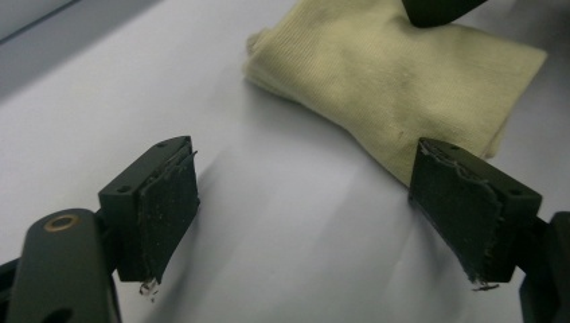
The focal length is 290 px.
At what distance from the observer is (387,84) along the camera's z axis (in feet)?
0.32

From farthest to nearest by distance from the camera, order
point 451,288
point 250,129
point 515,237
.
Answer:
point 250,129 → point 451,288 → point 515,237

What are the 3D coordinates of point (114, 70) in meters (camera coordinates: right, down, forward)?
(-0.076, -0.041, 0.129)

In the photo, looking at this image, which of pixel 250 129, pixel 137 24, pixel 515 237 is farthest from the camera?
pixel 137 24

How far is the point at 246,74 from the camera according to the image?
0.13 metres

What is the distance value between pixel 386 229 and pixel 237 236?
5.2 centimetres

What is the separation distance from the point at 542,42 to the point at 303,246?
0.16 m

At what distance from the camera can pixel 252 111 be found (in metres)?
0.12

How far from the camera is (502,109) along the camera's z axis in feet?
0.29

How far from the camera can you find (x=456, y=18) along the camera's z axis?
0.10m

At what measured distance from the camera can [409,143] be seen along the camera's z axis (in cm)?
9.2

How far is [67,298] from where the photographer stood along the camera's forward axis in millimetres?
42

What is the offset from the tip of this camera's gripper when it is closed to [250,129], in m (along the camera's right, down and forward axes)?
(-0.024, -0.015, 0.007)

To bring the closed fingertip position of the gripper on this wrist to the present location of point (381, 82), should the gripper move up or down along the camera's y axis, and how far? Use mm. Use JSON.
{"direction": "up", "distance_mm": 29}

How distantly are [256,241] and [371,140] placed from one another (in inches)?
2.06

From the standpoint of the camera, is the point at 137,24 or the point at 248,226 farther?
the point at 137,24

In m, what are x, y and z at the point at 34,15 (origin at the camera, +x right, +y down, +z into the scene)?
(-0.116, -0.068, 0.134)

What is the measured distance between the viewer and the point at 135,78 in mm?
128

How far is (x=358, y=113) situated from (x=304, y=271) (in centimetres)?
5.6

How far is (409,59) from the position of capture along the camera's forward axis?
0.10 meters

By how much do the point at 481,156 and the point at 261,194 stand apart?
72 millimetres

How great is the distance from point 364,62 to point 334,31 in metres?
0.01

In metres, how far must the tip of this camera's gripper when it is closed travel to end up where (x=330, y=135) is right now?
0.02

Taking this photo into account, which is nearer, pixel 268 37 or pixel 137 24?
pixel 268 37

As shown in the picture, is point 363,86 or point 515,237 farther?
point 363,86

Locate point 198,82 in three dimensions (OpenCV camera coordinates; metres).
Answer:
(-0.038, -0.035, 0.128)

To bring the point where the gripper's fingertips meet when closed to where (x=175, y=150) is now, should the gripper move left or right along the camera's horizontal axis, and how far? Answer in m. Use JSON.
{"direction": "left", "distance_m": 0.040}
